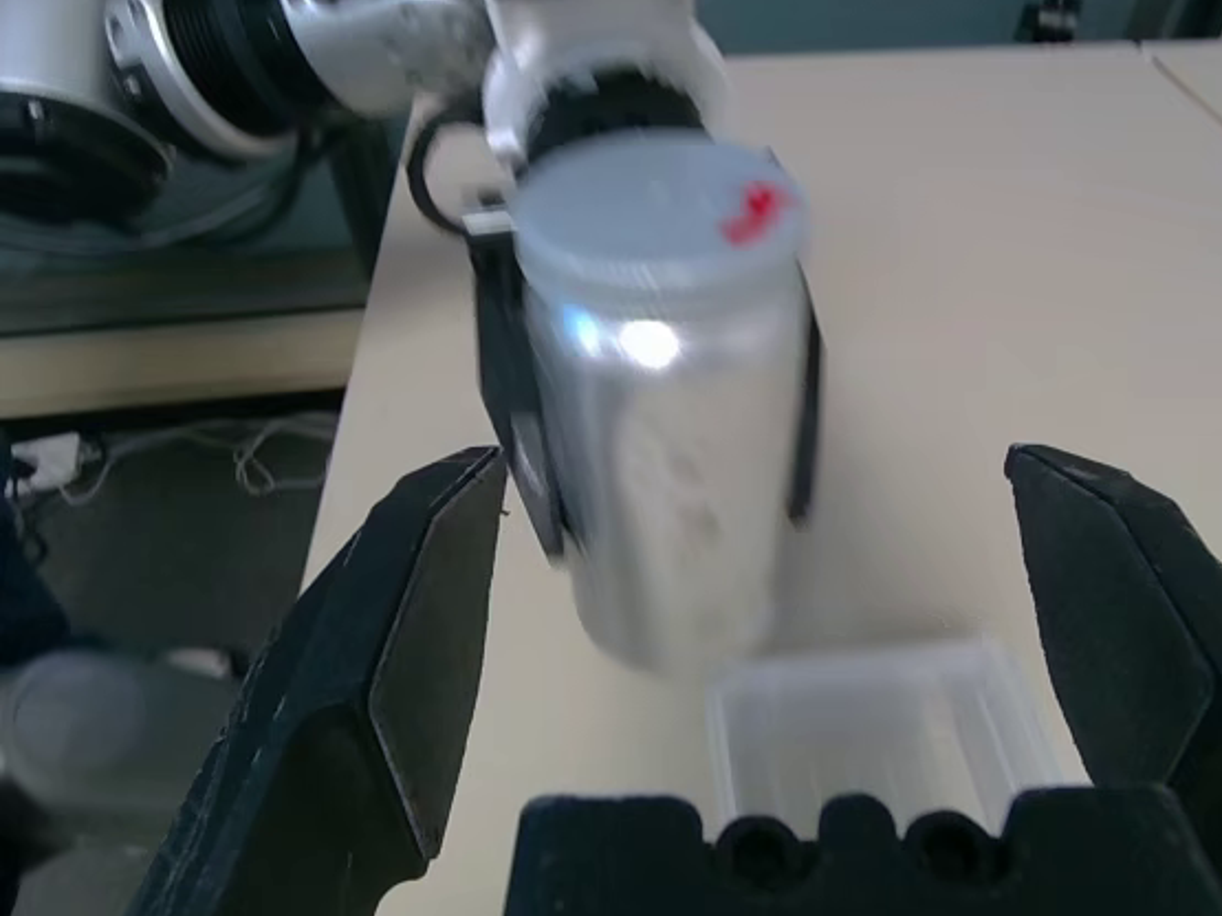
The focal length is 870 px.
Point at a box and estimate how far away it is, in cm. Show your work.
Position in the image: (895, 727)
Endpoints: (713, 746), (1043, 731)
Apparent size = √((1043 − 713)² + (746 − 731)²) = 330 px
Physical size ≈ 11.1 cm
Distance from the camera = focal length × physical size ÷ apparent size = 870 × 11.1 ÷ 330 = 29.3 cm
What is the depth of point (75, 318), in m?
1.230
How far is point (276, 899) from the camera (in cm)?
7.0
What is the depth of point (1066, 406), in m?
0.428
